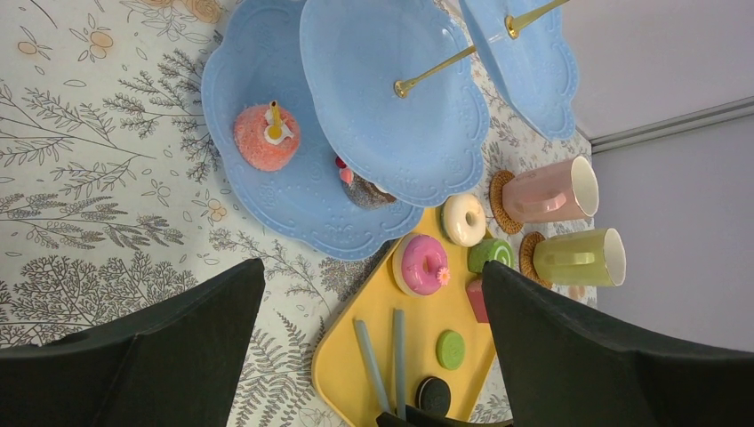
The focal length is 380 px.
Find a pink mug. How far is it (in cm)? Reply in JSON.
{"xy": [550, 195], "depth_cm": 49.3}
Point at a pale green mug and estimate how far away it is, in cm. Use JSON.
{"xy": [580, 258], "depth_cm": 52.9}
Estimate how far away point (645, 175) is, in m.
0.818
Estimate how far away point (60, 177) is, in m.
0.242
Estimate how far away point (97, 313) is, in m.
0.245
